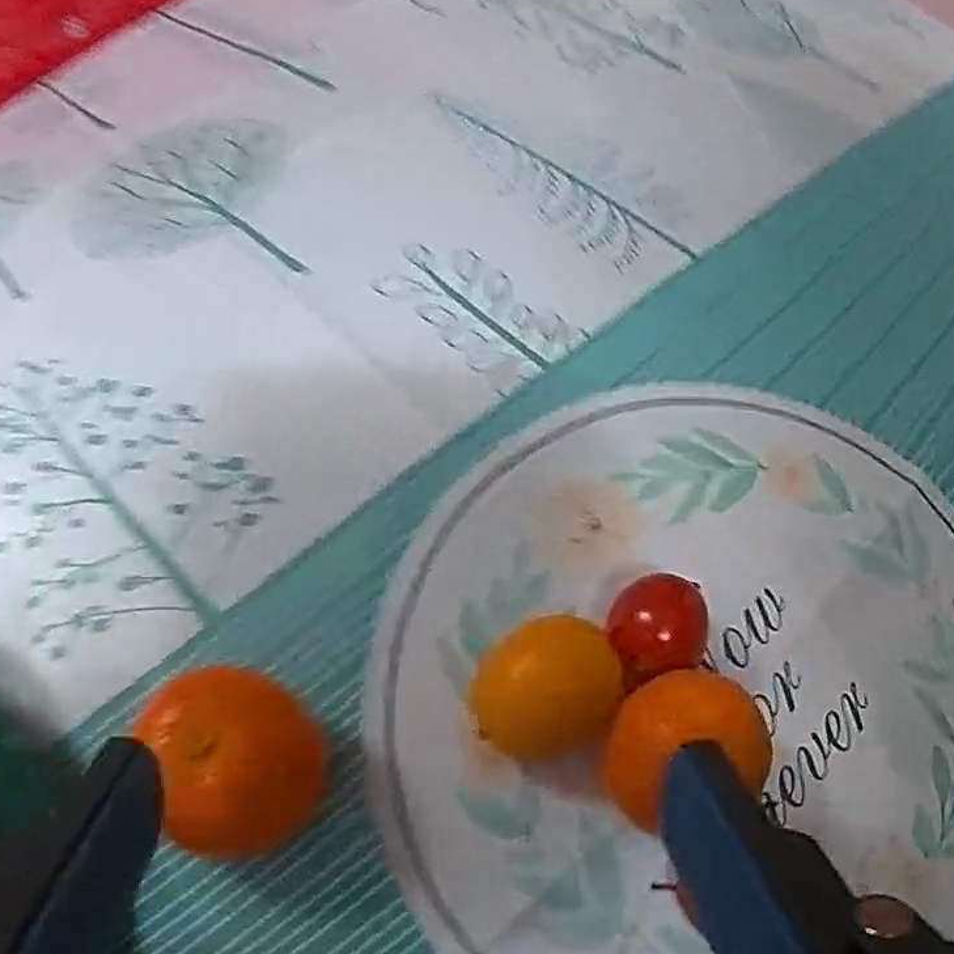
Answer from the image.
<question>To shift a digital zoom from framing the yellow fruit at (543, 685) to framing the loose orange at (228, 759), which horizontal direction must the view pan in the image, right or left?</question>
<answer>left</answer>
<question>To stack the yellow fruit at (543, 685) on top of the loose orange at (228, 759), which way across the picture must the yellow fruit at (543, 685) be moved, left or right?</question>
<answer>left</answer>
